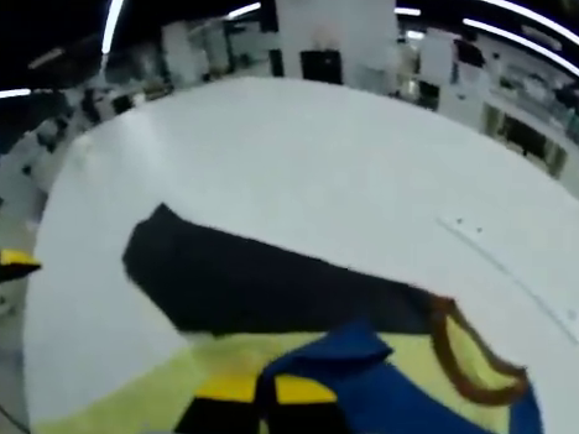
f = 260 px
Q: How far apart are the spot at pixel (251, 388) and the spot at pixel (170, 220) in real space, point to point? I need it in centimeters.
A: 30.4
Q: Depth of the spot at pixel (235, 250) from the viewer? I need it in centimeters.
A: 29.0
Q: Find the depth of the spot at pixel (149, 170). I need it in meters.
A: 0.493
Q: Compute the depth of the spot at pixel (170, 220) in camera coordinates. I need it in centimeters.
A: 33.5
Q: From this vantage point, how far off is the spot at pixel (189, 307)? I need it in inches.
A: 9.0
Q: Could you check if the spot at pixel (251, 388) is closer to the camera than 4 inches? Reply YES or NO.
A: YES
